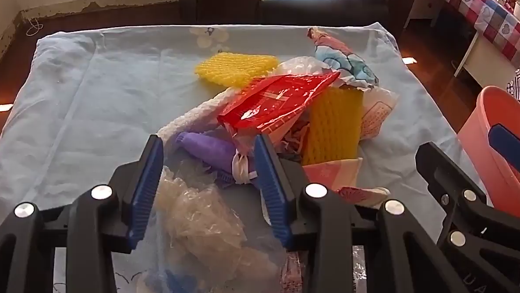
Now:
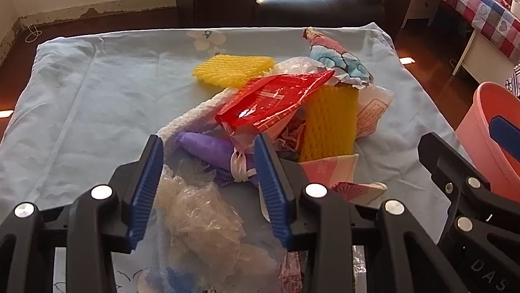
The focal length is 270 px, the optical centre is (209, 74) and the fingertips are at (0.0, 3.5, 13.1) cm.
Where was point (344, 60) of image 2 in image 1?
[350, 62]
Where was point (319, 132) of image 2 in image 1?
[323, 134]
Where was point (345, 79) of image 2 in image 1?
[350, 81]
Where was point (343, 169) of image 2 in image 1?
[347, 174]
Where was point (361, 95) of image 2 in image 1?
[366, 98]
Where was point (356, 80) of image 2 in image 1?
[362, 83]
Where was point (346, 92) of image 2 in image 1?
[351, 95]
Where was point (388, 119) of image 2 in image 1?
[392, 122]
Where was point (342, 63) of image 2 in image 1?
[348, 64]
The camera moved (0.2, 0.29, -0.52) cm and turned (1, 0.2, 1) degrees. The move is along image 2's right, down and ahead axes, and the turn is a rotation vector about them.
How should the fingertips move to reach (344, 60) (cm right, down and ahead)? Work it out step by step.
In image 1: (350, 62)
Lens distortion: too large to triangulate
Depth by eye ≈ 21.1 cm
Right of the camera ≈ 11.5 cm
Down from the camera ≈ -1.2 cm
From the fingertips = (right, down, depth) − fingertips = (11.5, -1.2, 21.1) − (0.0, 3.5, 13.1) = (11.5, -4.7, 8.0) cm
Is that point where the fingertips would close? no
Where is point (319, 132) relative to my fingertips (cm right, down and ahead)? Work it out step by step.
In image 1: (323, 134)
Lens distortion: too large to triangulate
Depth by eye ≈ 19.6 cm
Right of the camera ≈ 8.6 cm
Down from the camera ≈ 4.5 cm
From the fingertips = (right, down, depth) − fingertips = (8.6, 4.5, 19.6) − (0.0, 3.5, 13.1) = (8.6, 1.0, 6.5) cm
Is that point where the fingertips would close? no
